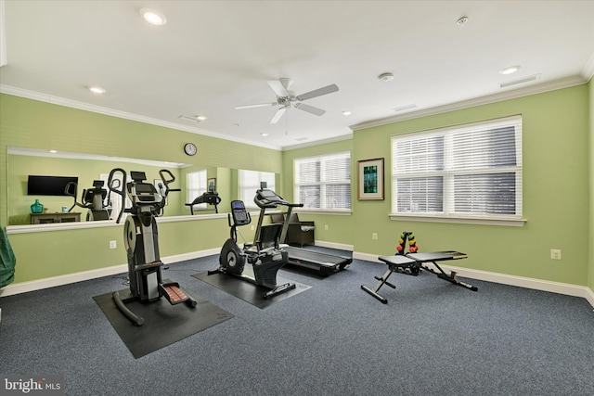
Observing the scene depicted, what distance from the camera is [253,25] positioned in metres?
2.05

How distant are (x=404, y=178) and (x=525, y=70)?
2.12 meters

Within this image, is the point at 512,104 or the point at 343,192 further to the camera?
the point at 343,192

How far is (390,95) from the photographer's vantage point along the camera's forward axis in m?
3.49

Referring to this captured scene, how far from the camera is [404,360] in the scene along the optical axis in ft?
6.19

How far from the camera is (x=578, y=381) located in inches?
65.6

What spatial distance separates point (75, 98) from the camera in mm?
3492

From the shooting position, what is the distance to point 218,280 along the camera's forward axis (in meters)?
3.68

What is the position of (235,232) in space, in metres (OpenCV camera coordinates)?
(-1.00, 0.56, 3.96)

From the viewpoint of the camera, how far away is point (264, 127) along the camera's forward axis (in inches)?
197

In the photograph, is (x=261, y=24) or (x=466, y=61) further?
(x=466, y=61)

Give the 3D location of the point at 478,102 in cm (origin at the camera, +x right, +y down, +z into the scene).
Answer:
(271, -143, 365)

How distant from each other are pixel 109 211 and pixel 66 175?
29.6 inches

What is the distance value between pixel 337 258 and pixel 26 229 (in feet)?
14.7

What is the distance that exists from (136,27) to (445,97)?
153 inches

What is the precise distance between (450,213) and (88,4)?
4.91 metres

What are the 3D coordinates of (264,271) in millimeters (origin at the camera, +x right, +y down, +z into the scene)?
(-436, 999, 3322)

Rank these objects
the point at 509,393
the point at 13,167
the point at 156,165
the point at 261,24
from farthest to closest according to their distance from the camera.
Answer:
the point at 156,165, the point at 13,167, the point at 261,24, the point at 509,393

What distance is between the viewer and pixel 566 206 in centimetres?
309

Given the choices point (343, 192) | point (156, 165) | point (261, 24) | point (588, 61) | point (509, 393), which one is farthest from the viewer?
point (343, 192)

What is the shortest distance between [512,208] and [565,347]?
201cm

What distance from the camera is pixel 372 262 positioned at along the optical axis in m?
4.66
